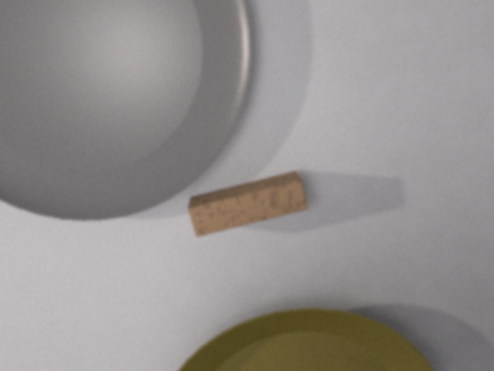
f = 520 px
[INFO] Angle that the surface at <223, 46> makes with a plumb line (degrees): 69 degrees
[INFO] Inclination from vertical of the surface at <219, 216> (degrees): 90 degrees
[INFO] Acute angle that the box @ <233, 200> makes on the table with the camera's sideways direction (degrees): 14 degrees
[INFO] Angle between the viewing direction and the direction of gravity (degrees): 14 degrees
